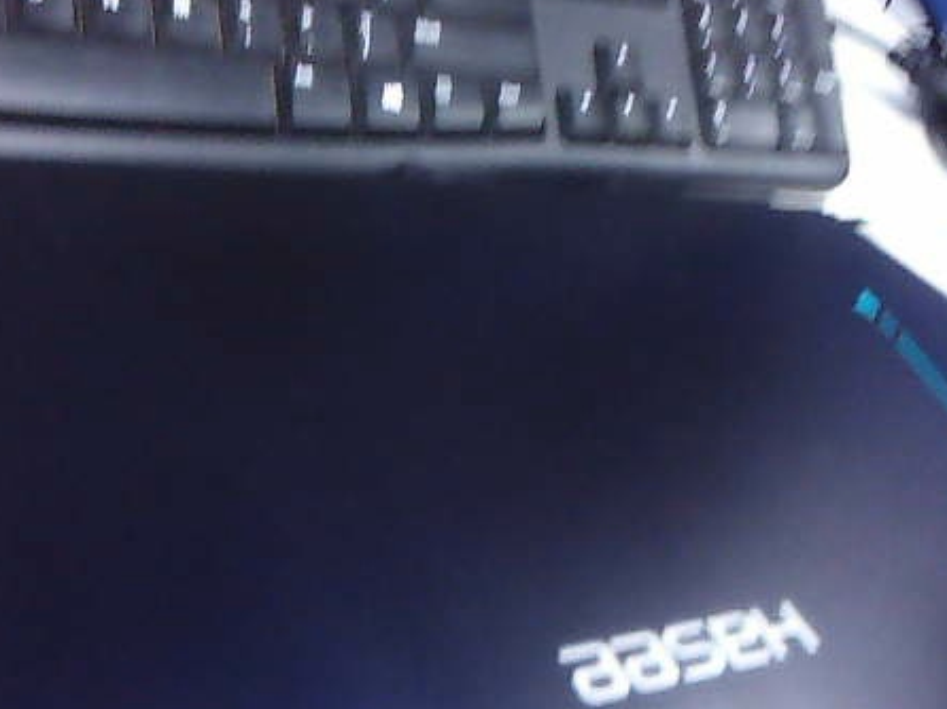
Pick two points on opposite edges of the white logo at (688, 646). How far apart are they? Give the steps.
Physical size ≈ 1.4 cm
Endpoints: (683, 620), (696, 682)
Size in the image = √((696 - 683)² + (682 - 620)²) = 63 px
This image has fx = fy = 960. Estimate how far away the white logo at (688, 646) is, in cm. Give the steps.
Distance = focal length · physical size / size in the image = 960 · 1.4 / 63 = 21.3 cm
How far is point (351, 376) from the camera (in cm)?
23.2
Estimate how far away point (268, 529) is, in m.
0.205
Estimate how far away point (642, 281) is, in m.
0.288
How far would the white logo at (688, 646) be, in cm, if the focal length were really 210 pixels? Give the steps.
Distance = focal length · physical size / size in the image = 210 · 1.4 / 63 = 4.7 cm
